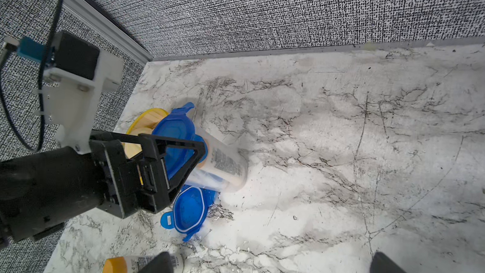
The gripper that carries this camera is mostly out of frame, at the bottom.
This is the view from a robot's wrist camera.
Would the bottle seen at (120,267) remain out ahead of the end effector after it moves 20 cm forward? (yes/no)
No.
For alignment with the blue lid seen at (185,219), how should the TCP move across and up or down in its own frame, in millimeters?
Left by 171 mm, down by 203 mm.
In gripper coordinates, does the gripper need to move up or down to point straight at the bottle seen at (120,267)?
Down.
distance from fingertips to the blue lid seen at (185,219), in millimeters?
355 mm.
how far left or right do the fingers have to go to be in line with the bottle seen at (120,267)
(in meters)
Left by 0.210 m.
